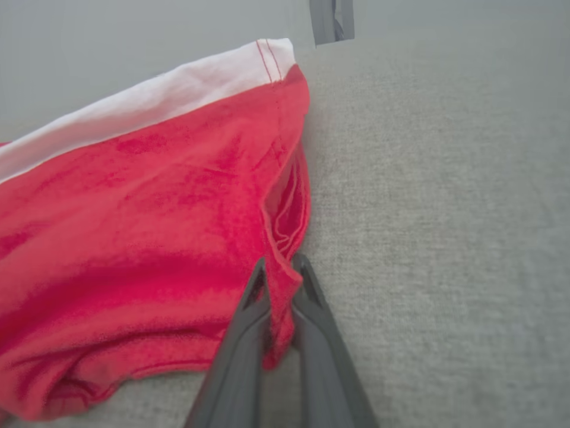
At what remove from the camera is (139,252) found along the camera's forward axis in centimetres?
10.2

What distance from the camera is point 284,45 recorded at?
15.3 cm

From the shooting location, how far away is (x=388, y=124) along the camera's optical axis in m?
0.141

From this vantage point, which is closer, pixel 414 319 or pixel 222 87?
pixel 414 319

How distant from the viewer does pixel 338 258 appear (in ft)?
0.319

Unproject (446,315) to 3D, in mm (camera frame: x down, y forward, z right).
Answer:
(28, 78, 44)

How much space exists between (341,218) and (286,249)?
0.025 meters

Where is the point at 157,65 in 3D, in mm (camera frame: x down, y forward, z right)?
(-295, 593, -254)

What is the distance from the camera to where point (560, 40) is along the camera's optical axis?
0.167 metres

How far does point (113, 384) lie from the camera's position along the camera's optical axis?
8.2cm

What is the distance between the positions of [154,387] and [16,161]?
6.08 inches

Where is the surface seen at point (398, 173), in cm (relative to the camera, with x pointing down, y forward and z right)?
(-1.6, 11.8, 4.5)

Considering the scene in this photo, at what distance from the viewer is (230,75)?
0.152 m

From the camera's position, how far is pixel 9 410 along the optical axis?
7.8 cm

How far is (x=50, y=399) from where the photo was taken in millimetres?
81

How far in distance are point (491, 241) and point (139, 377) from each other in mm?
115

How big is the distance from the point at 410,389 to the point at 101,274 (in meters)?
0.103

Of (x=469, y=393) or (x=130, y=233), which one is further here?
(x=130, y=233)

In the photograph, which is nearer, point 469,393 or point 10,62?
point 469,393

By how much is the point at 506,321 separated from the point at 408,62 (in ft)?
0.529

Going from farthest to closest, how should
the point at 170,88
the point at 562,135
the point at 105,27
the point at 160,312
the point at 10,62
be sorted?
the point at 10,62, the point at 105,27, the point at 170,88, the point at 562,135, the point at 160,312

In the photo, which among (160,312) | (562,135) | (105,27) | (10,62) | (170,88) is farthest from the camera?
(10,62)
